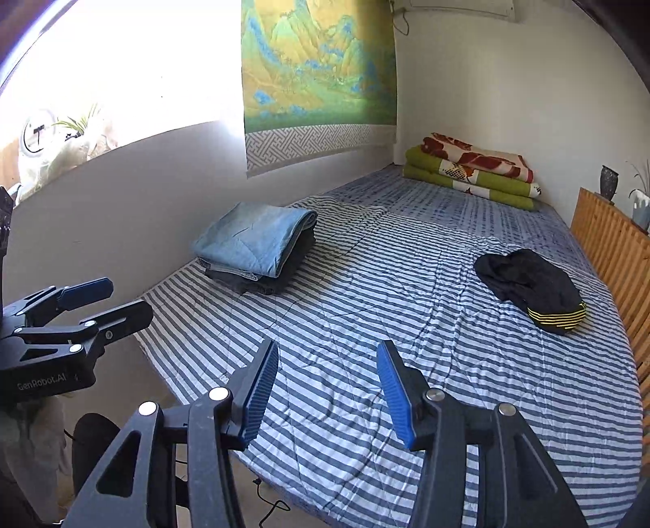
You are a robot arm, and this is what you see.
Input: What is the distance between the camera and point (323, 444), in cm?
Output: 33.8cm.
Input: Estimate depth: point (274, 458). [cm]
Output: 31.9cm.
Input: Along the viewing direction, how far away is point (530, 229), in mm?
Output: 938mm.
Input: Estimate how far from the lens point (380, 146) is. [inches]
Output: 67.2in.
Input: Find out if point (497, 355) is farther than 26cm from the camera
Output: Yes.
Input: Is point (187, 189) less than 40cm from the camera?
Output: No.
